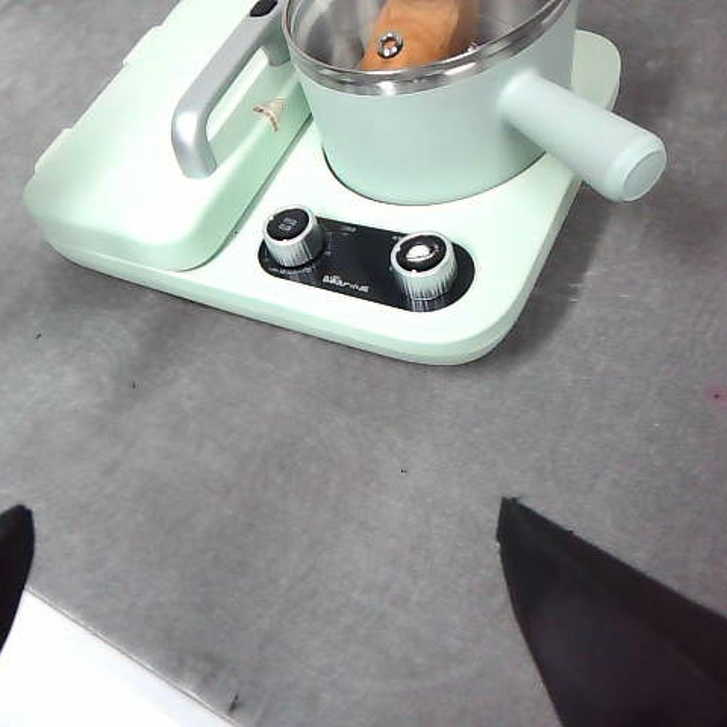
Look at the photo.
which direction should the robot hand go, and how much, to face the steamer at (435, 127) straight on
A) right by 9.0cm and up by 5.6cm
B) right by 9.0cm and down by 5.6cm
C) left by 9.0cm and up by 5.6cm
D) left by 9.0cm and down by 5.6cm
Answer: A)
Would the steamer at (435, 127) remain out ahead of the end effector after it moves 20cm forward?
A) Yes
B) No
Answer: A)
